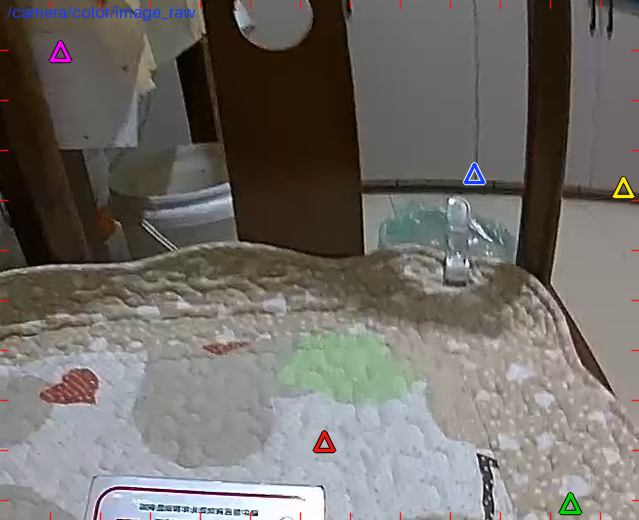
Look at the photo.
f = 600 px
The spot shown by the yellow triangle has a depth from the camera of 1.70 metres.
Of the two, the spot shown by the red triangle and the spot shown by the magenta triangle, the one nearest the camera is the spot shown by the red triangle.
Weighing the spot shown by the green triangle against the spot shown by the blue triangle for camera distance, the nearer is the spot shown by the green triangle.
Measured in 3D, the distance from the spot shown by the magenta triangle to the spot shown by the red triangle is 0.32 metres.
